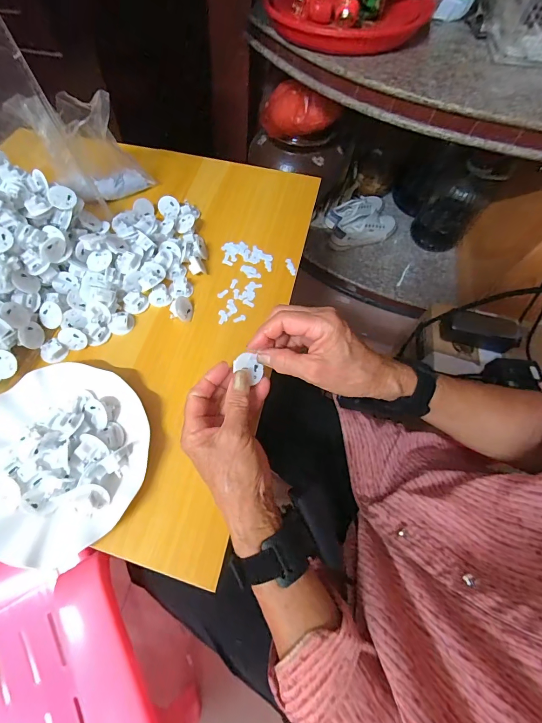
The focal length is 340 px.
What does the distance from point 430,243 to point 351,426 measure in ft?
3.014

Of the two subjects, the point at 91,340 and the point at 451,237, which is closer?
the point at 91,340

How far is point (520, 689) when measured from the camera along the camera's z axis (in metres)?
0.221

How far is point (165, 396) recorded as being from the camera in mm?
381

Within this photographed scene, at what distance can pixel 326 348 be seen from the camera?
0.311m

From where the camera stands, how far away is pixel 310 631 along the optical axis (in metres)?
0.277

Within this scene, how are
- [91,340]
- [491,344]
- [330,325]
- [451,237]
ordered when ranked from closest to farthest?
[330,325] < [91,340] < [491,344] < [451,237]

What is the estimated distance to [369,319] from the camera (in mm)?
1166

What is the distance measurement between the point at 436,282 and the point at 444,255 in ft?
0.390

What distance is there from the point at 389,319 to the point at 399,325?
36 millimetres

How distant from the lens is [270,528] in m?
0.297

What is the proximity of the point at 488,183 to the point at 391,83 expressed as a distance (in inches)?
19.50

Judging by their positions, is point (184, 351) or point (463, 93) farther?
point (463, 93)

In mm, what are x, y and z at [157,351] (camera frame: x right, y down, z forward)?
(-146, -15, 405)

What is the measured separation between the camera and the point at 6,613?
0.477 m

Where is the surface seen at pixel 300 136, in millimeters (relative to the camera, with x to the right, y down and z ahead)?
(72, -645, 925)

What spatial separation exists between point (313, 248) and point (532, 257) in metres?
0.560

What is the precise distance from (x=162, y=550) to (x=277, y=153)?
1.044 m

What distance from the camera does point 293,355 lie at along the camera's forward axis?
1.064 ft

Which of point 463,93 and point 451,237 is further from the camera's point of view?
point 451,237

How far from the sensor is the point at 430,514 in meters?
0.375

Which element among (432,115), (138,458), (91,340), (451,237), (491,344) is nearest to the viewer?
(138,458)

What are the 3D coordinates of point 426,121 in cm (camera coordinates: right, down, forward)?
(29.1, -46.9, 65.7)
